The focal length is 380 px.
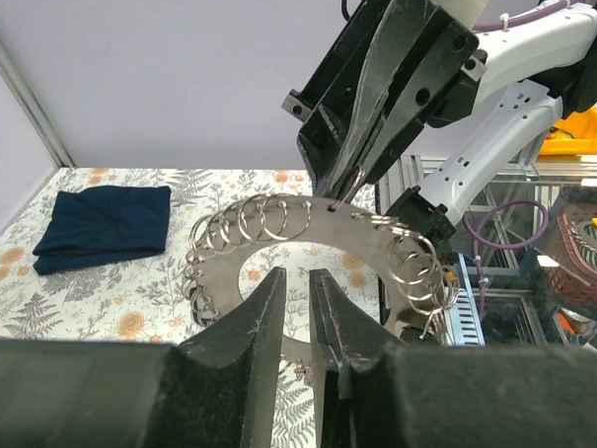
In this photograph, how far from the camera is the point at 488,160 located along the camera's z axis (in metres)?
0.469

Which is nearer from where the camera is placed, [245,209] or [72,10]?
[245,209]

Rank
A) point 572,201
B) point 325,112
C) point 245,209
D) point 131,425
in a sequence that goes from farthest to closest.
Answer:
point 572,201, point 325,112, point 245,209, point 131,425

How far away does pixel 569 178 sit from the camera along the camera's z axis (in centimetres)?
74.0

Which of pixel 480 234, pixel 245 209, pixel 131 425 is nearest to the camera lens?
pixel 131 425

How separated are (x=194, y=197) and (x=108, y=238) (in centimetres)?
17.7

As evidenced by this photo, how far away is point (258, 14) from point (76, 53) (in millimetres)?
366

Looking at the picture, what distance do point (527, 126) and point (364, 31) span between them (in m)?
0.343

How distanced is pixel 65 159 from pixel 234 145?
0.407 meters

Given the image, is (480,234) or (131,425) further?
(480,234)

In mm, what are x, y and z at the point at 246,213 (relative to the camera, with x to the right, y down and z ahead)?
(-23, -5, 171)

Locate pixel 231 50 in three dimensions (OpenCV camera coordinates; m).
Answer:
(-0.123, -0.317, 0.704)

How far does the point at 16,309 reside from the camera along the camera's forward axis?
1.982ft

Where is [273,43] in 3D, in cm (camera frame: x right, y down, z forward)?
(-4.4, -32.2, 68.8)

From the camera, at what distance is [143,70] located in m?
0.747

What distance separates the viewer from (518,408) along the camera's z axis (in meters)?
0.030

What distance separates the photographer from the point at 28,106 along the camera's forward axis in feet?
2.640

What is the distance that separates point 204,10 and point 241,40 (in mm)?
76

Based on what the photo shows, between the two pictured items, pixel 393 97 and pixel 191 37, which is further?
pixel 191 37

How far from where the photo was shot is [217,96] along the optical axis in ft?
2.528

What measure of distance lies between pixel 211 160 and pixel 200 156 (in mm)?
25

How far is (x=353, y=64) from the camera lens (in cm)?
21.2

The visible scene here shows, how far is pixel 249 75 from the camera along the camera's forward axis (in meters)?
0.734
